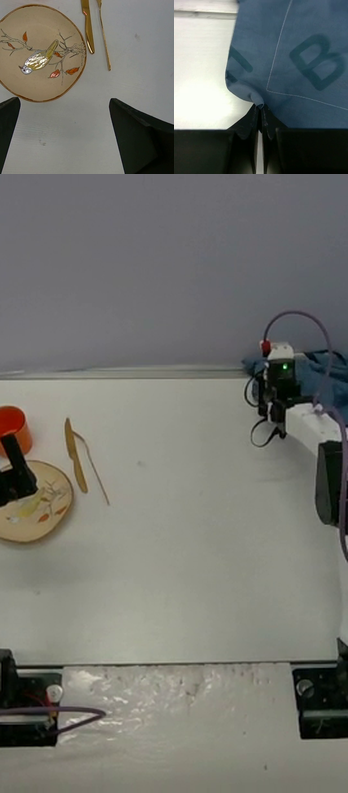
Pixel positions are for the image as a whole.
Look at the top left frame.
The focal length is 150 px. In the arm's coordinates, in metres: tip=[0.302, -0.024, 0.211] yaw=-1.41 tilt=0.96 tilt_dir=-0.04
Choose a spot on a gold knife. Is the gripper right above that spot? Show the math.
Gold knife: at (87, 23)
Going straight down, the gripper lands at: (43, 95)
Gap right in the picture ≈ 0.099 m
Gap up in the picture ≈ 0.171 m
Picture right, in the arm's axes = (cos(yaw), sin(yaw)) = (cos(-1.41), sin(-1.41)) = (0.160, -0.987)
Picture up, in the arm's axes = (-sin(yaw), cos(yaw)) = (0.987, 0.160)
Move = gap right × picture right + gap up × picture up = 0.099 × (0.160, -0.987) + 0.171 × (0.987, 0.160) = (0.185, -0.070) m
Goal = tip + move = (0.302, -0.024) + (0.185, -0.070) = (0.487, -0.094) m
Length of the move = √(0.185² + (-0.070)²) = 0.198 m
Lined up (within 0.02 m)? 0.198 ≥ 0.02, so no
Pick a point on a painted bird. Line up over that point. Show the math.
Painted bird: at (37, 52)
Going straight down, the gripper lands at: (43, 95)
Gap right in the picture ≈ -0.016 m
Gap up in the picture ≈ 0.094 m
Picture right, in the arm's axes = (cos(yaw), sin(yaw)) = (cos(-1.41), sin(-1.41)) = (0.160, -0.987)
Picture up, in the arm's axes = (-sin(yaw), cos(yaw)) = (0.987, 0.160)
Move = gap right × picture right + gap up × picture up = -0.016 × (0.160, -0.987) + 0.094 × (0.987, 0.160) = (0.090, 0.031) m
Goal = tip + move = (0.302, -0.024) + (0.090, 0.031) = (0.392, 0.007) m
Length of the move = √(0.090² + 0.031²) = 0.095 m
Lined up to begin with (within 0.02 m)? 0.095 ≥ 0.02, so no
